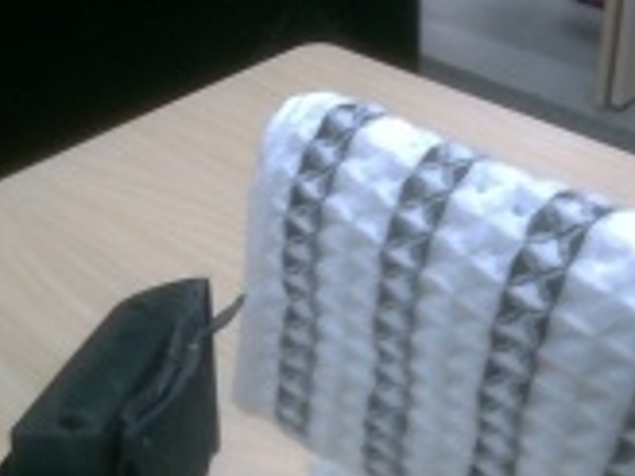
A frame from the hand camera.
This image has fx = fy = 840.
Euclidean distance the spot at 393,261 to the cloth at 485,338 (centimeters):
3.1
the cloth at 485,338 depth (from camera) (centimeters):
20.0
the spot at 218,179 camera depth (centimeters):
58.5
